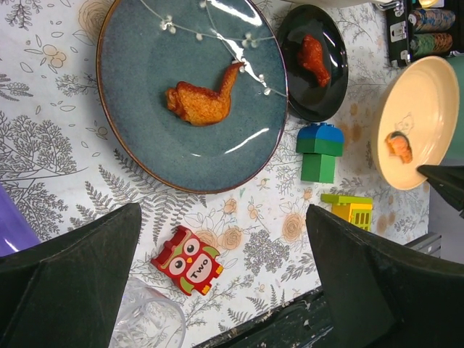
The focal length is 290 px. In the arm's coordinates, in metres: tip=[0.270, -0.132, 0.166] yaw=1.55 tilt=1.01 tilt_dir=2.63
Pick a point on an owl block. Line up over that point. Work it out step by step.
Owl block: at (185, 260)
Spot straight below the gripper: (131, 191)
Error right in the picture ≈ 0.048 m
Error up in the picture ≈ -0.071 m
Picture right, in the arm's axes = (cos(yaw), sin(yaw)) = (cos(1.55), sin(1.55)) = (0.021, 1.000)
Picture up, in the arm's axes = (-sin(yaw), cos(yaw)) = (-1.000, 0.021)
Move = error right * picture right + error up * picture up = 0.048 * (0.021, 1.000) + (-0.071) * (-1.000, 0.021) = (0.072, 0.047) m
Goal = tip + move = (0.270, -0.132) + (0.072, 0.047) = (0.342, -0.085) m
Distance to move = sqrt(0.072^2 + 0.047^2) = 0.086 m
Lined up before the move (within 0.02 m)? 0.086 >= 0.02, so no
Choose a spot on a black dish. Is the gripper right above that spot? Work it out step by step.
Black dish: at (316, 103)
Spot straight below the gripper: (131, 191)
Error right in the picture ≈ 0.252 m
Error up in the picture ≈ 0.113 m
Picture right, in the arm's axes = (cos(yaw), sin(yaw)) = (cos(1.55), sin(1.55)) = (0.021, 1.000)
Picture up, in the arm's axes = (-sin(yaw), cos(yaw)) = (-1.000, 0.021)
Move = error right * picture right + error up * picture up = 0.252 * (0.021, 1.000) + 0.113 * (-1.000, 0.021) = (-0.108, 0.254) m
Goal = tip + move = (0.270, -0.132) + (-0.108, 0.254) = (0.162, 0.122) m
Distance to move = sqrt((-0.108)^2 + 0.254^2) = 0.276 m
Lined up (within 0.02 m)? 0.276 >= 0.02, so no
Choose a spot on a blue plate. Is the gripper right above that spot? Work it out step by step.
Blue plate: at (156, 43)
Spot straight below the gripper: (131, 191)
Error right in the picture ≈ 0.018 m
Error up in the picture ≈ 0.136 m
Picture right, in the arm's axes = (cos(yaw), sin(yaw)) = (cos(1.55), sin(1.55)) = (0.021, 1.000)
Picture up, in the arm's axes = (-sin(yaw), cos(yaw)) = (-1.000, 0.021)
Move = error right * picture right + error up * picture up = 0.018 * (0.021, 1.000) + 0.136 * (-1.000, 0.021) = (-0.136, 0.021) m
Goal = tip + move = (0.270, -0.132) + (-0.136, 0.021) = (0.134, -0.111) m
Distance to move = sqrt((-0.136)^2 + 0.021^2) = 0.138 m
Lined up (within 0.02 m)? 0.138 >= 0.02, so no
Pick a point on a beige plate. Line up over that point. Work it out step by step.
Beige plate: at (419, 103)
Spot straight below the gripper: (131, 191)
Error right in the picture ≈ 0.419 m
Error up in the picture ≈ 0.126 m
Picture right, in the arm's axes = (cos(yaw), sin(yaw)) = (cos(1.55), sin(1.55)) = (0.021, 1.000)
Picture up, in the arm's axes = (-sin(yaw), cos(yaw)) = (-1.000, 0.021)
Move = error right * picture right + error up * picture up = 0.419 * (0.021, 1.000) + 0.126 * (-1.000, 0.021) = (-0.117, 0.422) m
Goal = tip + move = (0.270, -0.132) + (-0.117, 0.422) = (0.153, 0.290) m
Distance to move = sqrt((-0.117)^2 + 0.422^2) = 0.438 m
Lined up before the move (within 0.02 m)? 0.438 >= 0.02, so no
